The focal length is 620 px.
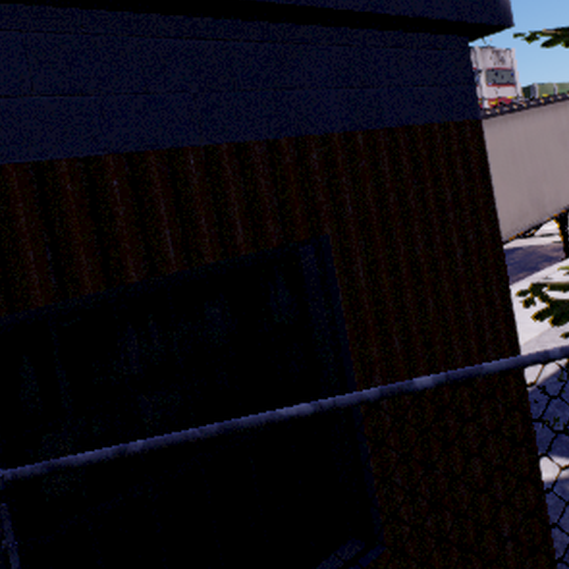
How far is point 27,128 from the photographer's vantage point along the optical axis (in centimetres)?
188

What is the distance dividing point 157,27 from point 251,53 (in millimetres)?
451

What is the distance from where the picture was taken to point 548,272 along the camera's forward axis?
42.3ft

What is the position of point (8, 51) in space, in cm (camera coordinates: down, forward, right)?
(-73, 184, -86)

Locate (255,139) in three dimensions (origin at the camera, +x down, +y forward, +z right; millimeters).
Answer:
(-607, 2506, -122)

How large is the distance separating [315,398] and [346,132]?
1.25 meters

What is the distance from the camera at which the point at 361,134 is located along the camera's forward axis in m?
2.96

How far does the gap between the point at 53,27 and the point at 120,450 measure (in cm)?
135

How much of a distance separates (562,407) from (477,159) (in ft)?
13.0

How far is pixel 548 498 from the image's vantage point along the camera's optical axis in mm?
5038

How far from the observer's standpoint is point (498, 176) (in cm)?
1301

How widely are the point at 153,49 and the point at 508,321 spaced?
2681 mm

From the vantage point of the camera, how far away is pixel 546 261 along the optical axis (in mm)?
15948

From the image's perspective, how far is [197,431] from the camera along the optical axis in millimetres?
1783

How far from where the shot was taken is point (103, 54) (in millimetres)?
2055

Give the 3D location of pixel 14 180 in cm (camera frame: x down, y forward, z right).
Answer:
(-33, 185, -83)

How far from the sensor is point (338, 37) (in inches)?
113
